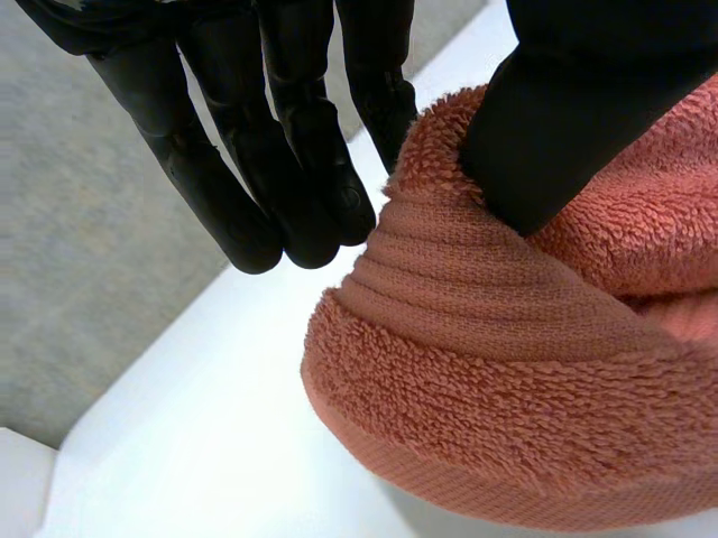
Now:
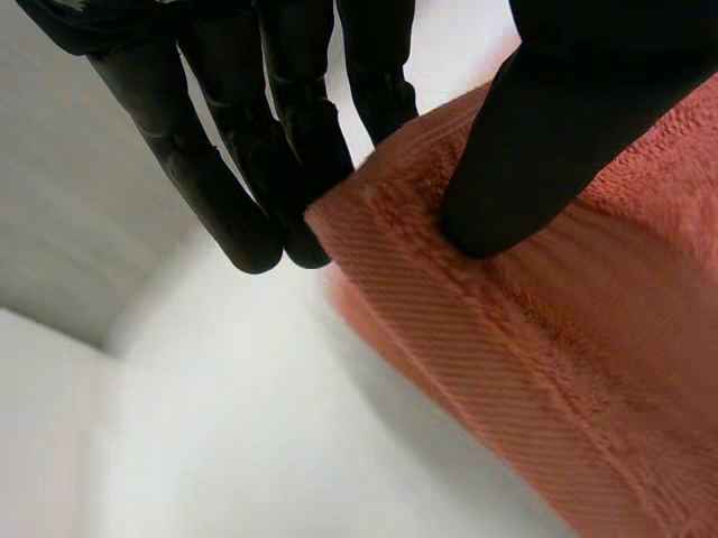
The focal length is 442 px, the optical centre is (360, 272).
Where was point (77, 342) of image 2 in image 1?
[16, 432]
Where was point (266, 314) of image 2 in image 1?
[195, 408]
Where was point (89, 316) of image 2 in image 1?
[31, 406]
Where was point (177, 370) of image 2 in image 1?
[111, 461]
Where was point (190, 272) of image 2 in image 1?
[135, 363]
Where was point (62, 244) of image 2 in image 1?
[13, 338]
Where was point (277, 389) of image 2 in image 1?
[193, 480]
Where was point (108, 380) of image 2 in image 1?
[42, 471]
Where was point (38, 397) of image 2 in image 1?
out of view
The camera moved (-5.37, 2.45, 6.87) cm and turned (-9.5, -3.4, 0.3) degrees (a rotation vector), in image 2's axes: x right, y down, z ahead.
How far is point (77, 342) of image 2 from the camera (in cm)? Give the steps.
Match in image 1: (16, 432)
Lens distortion: small
Corrected for the turn = (16, 432) rotated by (9.5, 3.4, -0.3) degrees = (70, 350)
Shift in y = 350 - 342 = 8 px, too small to triangulate
Depth: about 55.8 cm
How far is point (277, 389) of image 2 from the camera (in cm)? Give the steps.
Match in image 1: (193, 480)
Lens distortion: small
Corrected for the turn = (193, 480) rotated by (9.5, 3.4, -0.3) degrees = (232, 394)
Shift in x = 232 - 277 = -45 px
Pixels from centre = 232 - 360 = -128 px
Depth = (focal length * move right - pixels from centre * move ahead) / shift = (442 * (-5.37) - (-128) * 6.87) / (-45) = (-2373.54 - (-879.36)) / (-45) = -1494.18 / (-45) = 33.2 cm
